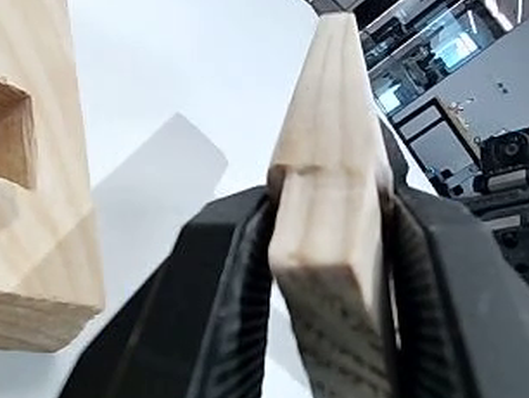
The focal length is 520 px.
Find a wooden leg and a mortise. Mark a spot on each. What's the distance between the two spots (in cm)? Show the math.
Wooden leg: at (329, 172), depth ≈ 8.9 cm
Mortise: at (11, 125), depth ≈ 15.3 cm
Gap in the image plane ≈ 9.4 cm
Depth gap = 15.3 − 8.9 = 6.4 cm
Straight-line distance = √(gap in the image plane² + depth gap²) = √(9.4² + 6.4²) = 11.4 cm
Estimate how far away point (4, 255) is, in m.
0.122
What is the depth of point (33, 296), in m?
0.121
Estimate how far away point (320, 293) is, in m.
0.073
